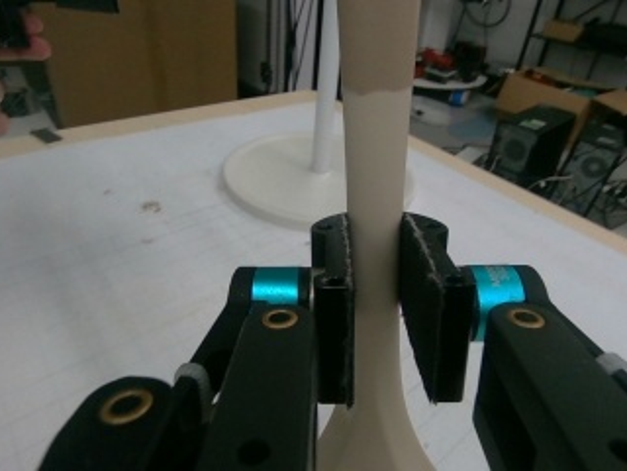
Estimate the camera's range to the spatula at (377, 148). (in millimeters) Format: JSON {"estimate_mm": 80}
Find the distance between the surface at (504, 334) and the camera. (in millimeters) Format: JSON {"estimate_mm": 62}
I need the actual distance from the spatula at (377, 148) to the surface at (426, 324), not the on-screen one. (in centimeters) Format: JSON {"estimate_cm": 3.4}
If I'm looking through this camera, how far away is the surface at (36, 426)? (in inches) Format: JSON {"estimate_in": 9.1}
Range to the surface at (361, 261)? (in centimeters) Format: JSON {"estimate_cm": 9.2}
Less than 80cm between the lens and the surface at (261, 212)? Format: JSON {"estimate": true}
